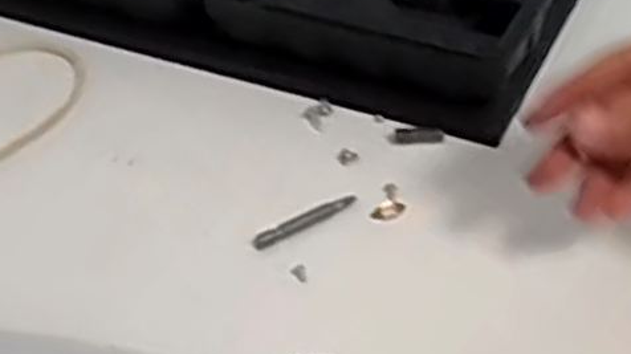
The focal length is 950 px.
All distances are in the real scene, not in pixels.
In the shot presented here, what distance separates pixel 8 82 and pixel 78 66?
1.45 inches

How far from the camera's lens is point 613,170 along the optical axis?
35.4 centimetres

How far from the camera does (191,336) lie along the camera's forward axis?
0.371m

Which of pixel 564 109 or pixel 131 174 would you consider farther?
pixel 131 174

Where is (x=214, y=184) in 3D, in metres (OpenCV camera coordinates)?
(-0.046, 0.003, 0.429)

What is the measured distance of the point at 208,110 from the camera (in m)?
0.467

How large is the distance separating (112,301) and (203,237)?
0.046 meters

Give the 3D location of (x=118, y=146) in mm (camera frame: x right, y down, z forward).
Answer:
(-93, -15, 451)

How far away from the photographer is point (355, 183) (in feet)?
1.389

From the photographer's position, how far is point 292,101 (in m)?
0.470

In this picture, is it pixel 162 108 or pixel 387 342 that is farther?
pixel 162 108

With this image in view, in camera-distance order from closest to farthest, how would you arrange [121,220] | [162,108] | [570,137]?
[570,137], [121,220], [162,108]

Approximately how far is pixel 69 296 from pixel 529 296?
18.4cm

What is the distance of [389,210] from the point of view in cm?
40.7

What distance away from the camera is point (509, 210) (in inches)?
15.76

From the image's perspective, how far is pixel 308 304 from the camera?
377mm

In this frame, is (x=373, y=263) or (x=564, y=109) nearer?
(x=564, y=109)

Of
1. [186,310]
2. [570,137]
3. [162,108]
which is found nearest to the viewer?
[570,137]

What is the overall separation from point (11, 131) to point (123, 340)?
0.481 feet

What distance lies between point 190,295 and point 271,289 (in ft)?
0.107

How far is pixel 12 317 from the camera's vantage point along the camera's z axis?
0.388 meters

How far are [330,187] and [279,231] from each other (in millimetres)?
36

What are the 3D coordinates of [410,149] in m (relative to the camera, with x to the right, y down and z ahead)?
(0.043, -0.013, 0.434)
